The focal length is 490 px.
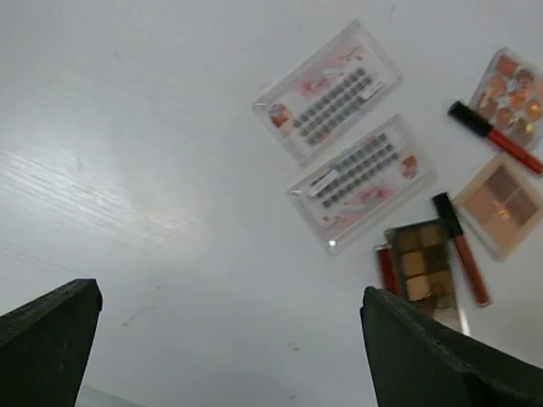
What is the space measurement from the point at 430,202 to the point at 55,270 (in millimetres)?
310

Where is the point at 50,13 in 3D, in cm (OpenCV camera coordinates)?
(-17.1, -14.7, 37.9)

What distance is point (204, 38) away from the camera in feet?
1.319

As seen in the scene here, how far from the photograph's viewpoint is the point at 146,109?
1.266 feet

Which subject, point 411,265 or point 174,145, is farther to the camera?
point 411,265

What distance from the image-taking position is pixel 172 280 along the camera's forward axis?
375mm

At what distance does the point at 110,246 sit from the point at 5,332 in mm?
282

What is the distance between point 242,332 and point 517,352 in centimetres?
24.5

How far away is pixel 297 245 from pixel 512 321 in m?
0.205

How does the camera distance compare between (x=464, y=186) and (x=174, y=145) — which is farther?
(x=464, y=186)

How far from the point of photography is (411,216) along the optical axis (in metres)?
0.422

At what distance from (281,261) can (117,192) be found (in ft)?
0.456

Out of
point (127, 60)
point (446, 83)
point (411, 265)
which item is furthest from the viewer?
point (446, 83)

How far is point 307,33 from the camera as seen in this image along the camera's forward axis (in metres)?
0.421

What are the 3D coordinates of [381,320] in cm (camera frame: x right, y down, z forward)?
(2.9, 3.1, 12.9)

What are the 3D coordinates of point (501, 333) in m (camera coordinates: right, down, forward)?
(0.200, 0.114, 0.428)

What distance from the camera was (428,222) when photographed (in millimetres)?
420

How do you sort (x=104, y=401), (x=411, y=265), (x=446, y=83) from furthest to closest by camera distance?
(x=446, y=83), (x=411, y=265), (x=104, y=401)

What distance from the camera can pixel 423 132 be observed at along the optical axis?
43.3 centimetres

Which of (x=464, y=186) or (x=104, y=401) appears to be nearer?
(x=104, y=401)

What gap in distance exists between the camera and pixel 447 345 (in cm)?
9.6

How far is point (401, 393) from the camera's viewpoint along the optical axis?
0.111 meters

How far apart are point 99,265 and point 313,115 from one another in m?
0.210
